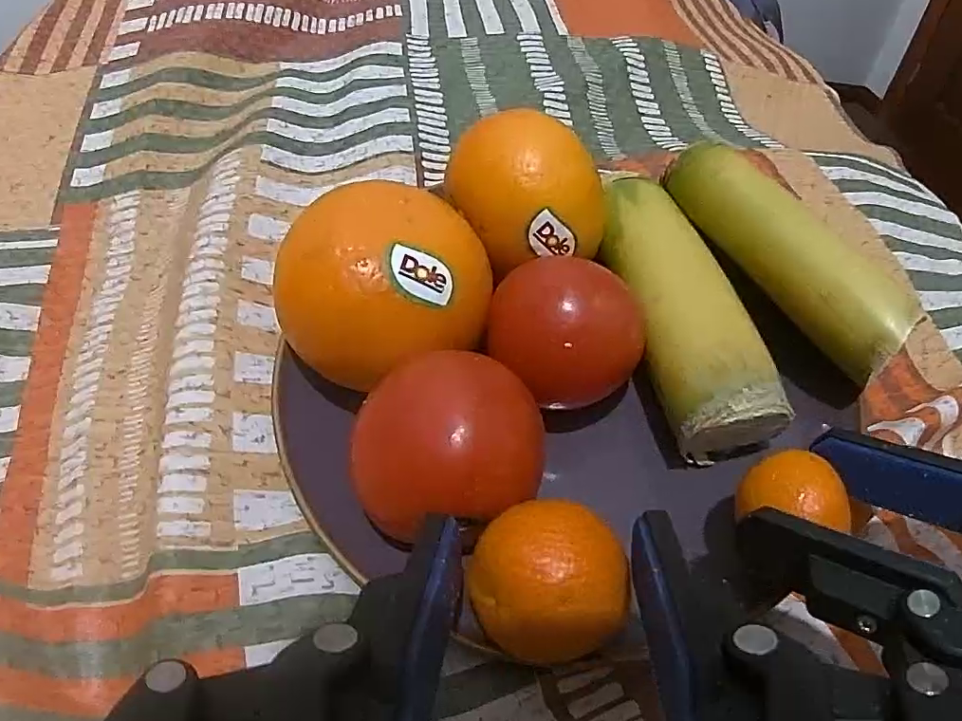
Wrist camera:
Find the real distance, not the image one, between the dark purple plate at pixel x=627, y=452 and the small mandarin at pixel x=548, y=581. Report lengths in inches. No need to be exact. -> 3 in
Test: the small mandarin width greater than 0.73 in? -> yes
Given the round table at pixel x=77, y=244 and the small mandarin, return the one farther from the camera. -> the round table
